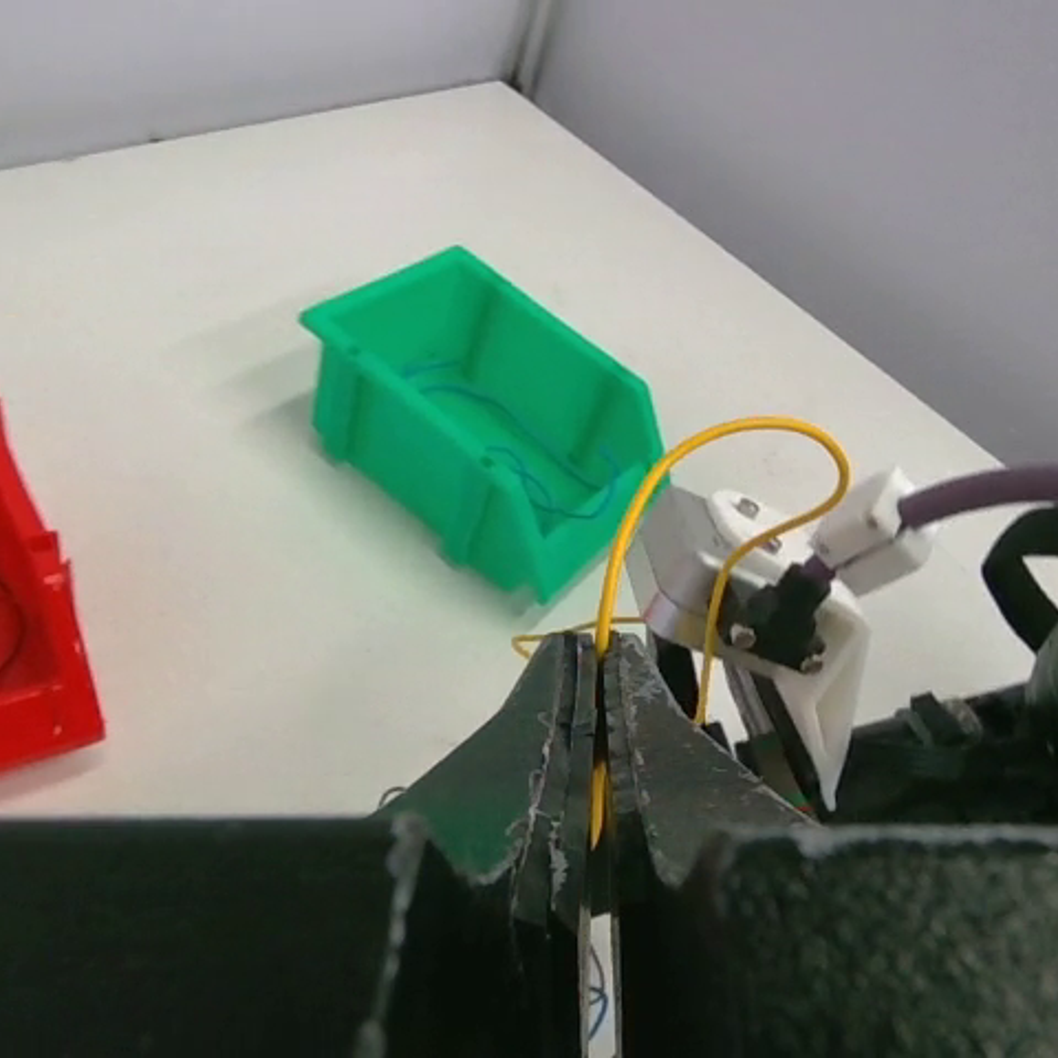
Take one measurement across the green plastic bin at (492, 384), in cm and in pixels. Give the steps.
Physical size: about 13.1 cm
Edges: (400, 501), (543, 311)
Size in the image = sqrt((543 - 400)^2 + (501 - 311)^2) = 238 px
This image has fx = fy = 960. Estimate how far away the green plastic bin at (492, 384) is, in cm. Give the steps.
Depth = focal length * physical size / size in the image = 960 * 13.1 / 238 = 52.8 cm
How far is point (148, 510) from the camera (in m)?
0.46
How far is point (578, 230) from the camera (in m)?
0.75
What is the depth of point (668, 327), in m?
0.70
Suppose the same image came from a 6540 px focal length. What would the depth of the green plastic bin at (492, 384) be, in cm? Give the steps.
Depth = focal length * physical size / size in the image = 6540 * 13.1 / 238 = 360.0 cm
